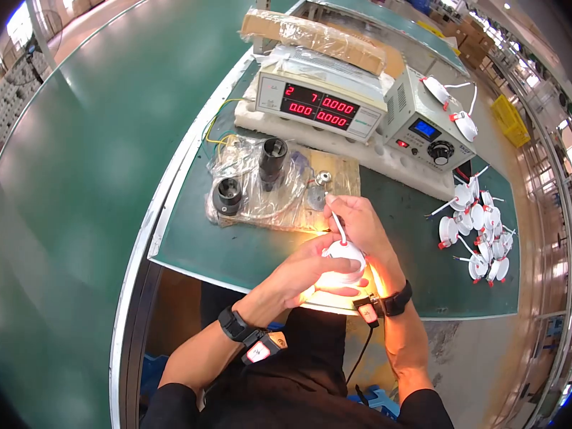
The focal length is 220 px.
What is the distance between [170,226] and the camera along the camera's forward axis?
0.350m

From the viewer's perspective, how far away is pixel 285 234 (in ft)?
1.249

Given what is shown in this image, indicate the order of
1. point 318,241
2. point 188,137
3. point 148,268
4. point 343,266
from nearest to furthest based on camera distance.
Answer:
point 343,266, point 318,241, point 148,268, point 188,137

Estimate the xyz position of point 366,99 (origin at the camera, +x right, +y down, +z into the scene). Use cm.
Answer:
(12.7, -18.2, 29.7)

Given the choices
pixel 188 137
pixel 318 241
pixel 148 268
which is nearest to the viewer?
pixel 318 241

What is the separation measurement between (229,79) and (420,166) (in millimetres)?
528

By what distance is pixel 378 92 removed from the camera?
319mm

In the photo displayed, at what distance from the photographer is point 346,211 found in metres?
0.321

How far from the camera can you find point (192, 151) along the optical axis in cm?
40.1

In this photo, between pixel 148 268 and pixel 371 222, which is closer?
pixel 371 222

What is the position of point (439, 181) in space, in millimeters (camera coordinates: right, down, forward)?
(372, -79, 435)

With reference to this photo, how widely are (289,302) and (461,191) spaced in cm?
49.9

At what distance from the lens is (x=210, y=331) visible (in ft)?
0.883

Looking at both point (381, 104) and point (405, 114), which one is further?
point (405, 114)

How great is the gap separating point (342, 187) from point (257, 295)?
0.252 m

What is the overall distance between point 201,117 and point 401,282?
1.680 ft

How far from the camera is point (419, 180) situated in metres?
0.427

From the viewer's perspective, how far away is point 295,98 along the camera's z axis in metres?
0.321

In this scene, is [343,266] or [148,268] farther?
[148,268]

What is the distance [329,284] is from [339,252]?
0.160 ft

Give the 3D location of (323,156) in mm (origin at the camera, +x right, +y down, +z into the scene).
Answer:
(74, -114, 422)

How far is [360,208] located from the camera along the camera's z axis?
0.324 metres

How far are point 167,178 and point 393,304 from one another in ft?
1.510
